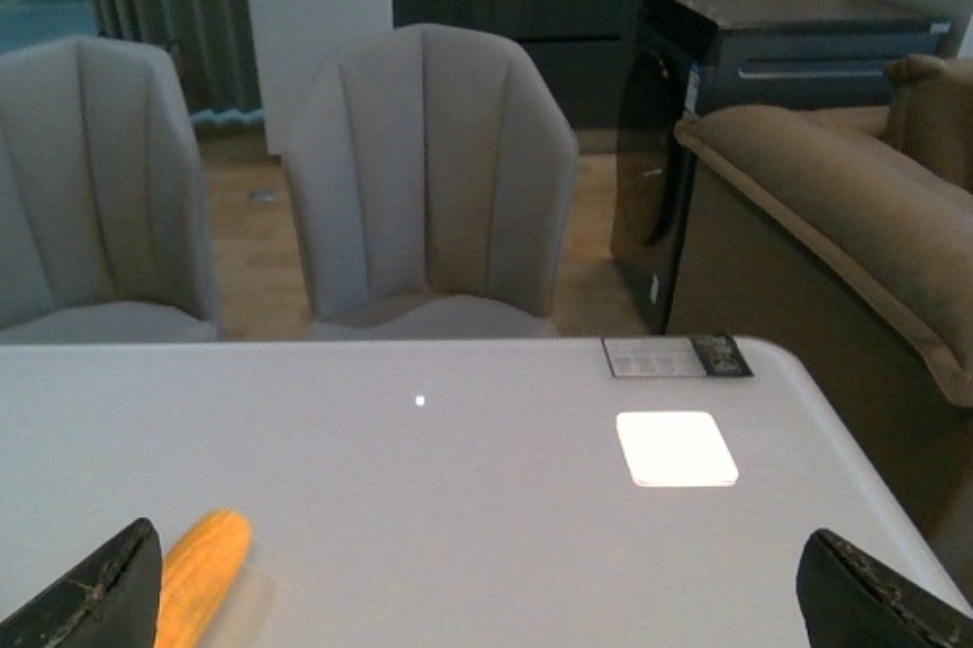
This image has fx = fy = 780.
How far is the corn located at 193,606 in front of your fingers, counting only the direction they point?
roughly 26.3cm
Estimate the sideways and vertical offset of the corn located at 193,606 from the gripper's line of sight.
left by 14.4cm and down by 28.7cm
